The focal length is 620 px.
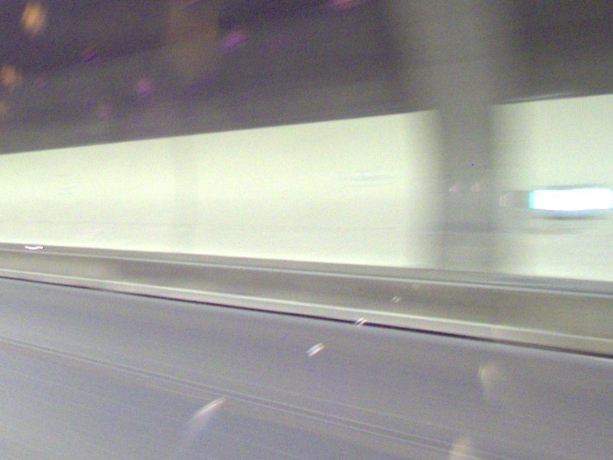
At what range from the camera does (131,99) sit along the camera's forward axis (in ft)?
51.8

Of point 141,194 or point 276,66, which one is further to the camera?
point 141,194

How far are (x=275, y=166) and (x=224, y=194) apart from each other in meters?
1.64

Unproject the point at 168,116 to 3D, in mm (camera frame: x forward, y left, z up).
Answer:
(15531, 3495, 2825)

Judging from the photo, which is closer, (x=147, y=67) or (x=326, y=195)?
(x=326, y=195)

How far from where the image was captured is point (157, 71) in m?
14.8

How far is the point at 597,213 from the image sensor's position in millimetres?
11471

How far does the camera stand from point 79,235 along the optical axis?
704 inches

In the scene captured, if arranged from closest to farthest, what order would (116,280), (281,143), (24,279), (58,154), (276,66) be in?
(116,280) < (24,279) < (276,66) < (281,143) < (58,154)

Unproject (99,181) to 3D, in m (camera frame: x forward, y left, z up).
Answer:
(17.59, 6.06, 1.37)

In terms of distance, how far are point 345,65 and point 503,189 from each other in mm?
3708

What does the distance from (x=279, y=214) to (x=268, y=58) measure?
3.43 meters

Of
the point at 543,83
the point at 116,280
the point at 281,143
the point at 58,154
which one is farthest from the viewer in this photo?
the point at 58,154

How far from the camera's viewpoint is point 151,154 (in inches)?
644

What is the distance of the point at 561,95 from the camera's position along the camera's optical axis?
11403 mm

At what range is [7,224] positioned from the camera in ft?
65.1

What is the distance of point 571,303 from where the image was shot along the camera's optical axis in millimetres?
6483

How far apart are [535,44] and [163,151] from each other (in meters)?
8.98

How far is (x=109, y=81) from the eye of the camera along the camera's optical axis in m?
15.7

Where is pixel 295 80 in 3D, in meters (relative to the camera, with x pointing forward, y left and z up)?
(13.46, 0.24, 3.12)

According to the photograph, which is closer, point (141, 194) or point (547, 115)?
point (547, 115)

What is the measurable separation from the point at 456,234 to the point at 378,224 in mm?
1548

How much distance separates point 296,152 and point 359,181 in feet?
5.29
